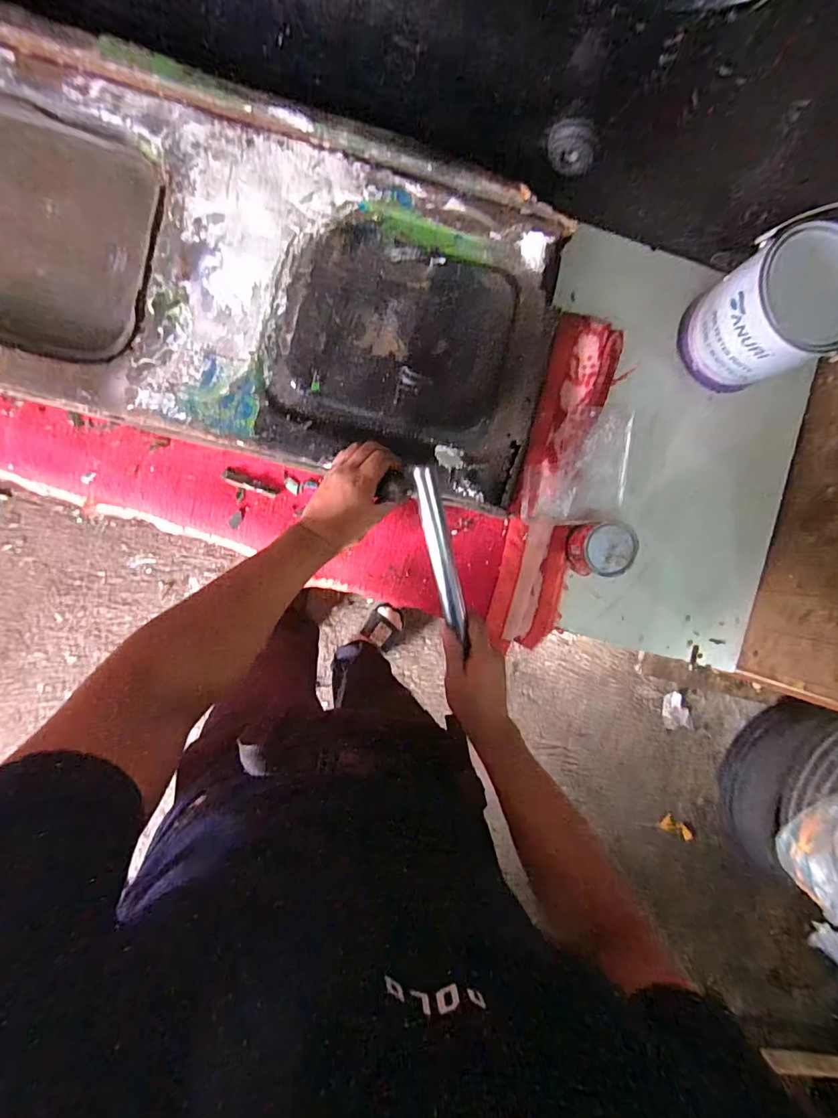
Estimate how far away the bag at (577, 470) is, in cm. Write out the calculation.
Opposite edges: (577, 416), (577, 523)
Physical size: about 14.6 cm
Size in the image = 523 - 416 = 107 px
Focal length: about 470 px
Depth = focal length * physical size / size in the image = 470 * 14.6 / 107 = 64.1 cm
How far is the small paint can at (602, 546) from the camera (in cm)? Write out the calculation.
Opposite edges: (565, 550), (638, 550)
Physical size: about 9.8 cm
Size in the image = 638 - 565 = 73 px
Depth = focal length * physical size / size in the image = 470 * 9.8 / 73 = 63.1 cm
